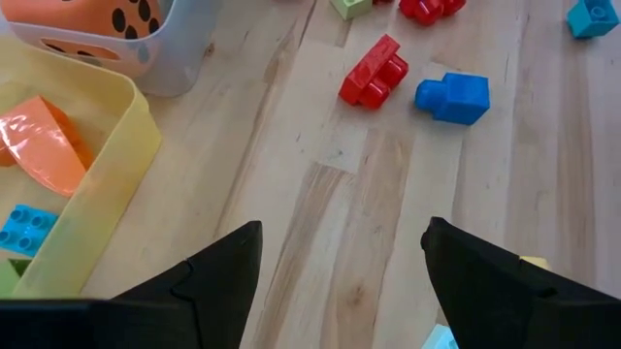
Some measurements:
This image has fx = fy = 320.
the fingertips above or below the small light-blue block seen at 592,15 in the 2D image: below
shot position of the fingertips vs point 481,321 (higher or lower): higher
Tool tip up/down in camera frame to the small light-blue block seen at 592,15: up
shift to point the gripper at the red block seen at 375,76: right: 4.5 centimetres and up: 4.5 centimetres
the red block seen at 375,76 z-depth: 27.7 centimetres
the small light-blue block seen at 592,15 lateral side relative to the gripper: right
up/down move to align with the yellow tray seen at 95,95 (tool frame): up: 3.0 centimetres
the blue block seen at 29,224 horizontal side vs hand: left
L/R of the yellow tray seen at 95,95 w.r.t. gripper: left
